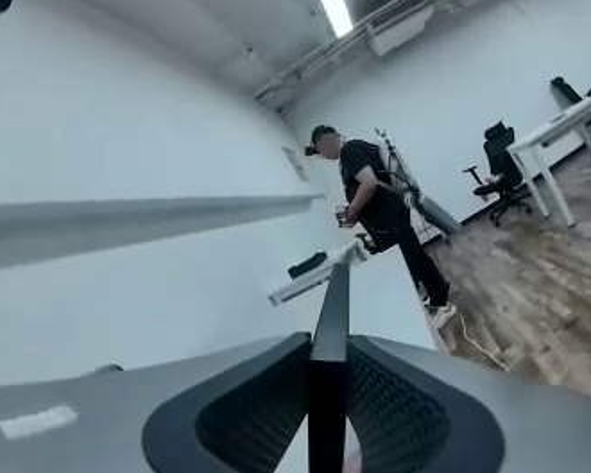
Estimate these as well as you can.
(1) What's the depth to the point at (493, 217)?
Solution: 2.53 meters.
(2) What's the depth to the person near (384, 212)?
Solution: 1.55 meters.
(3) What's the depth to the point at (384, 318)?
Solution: 0.44 meters.
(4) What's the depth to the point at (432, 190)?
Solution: 3.38 meters.
